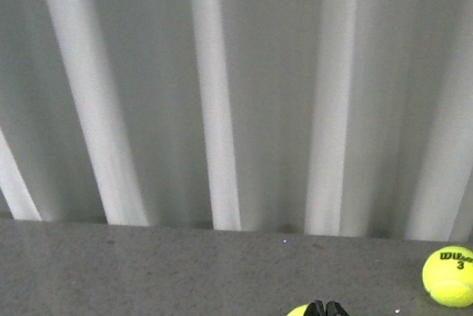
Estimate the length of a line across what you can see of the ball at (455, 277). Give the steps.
Real size: about 6.7 cm
Endpoints: (455, 246), (455, 306)
Size in the image = 306 - 246 = 60 px
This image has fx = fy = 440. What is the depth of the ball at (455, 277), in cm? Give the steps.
Depth = focal length * real size / size in the image = 440 * 6.7 / 60 = 49.1 cm
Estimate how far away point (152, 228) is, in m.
0.632
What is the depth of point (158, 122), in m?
0.553
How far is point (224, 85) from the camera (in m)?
0.494
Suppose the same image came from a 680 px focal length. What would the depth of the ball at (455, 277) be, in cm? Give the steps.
Depth = focal length * real size / size in the image = 680 * 6.7 / 60 = 75.9 cm
